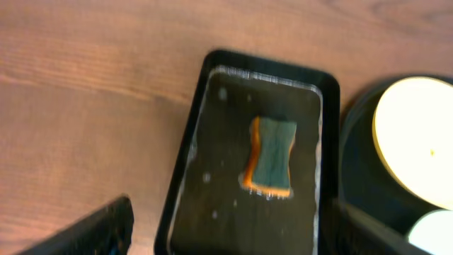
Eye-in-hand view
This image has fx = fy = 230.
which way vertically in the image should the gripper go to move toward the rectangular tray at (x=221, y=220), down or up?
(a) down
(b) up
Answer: a
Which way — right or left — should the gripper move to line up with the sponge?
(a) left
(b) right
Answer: b
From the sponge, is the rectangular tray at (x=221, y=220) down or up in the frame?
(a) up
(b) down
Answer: b
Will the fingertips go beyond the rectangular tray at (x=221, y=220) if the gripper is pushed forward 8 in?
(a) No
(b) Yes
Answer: b
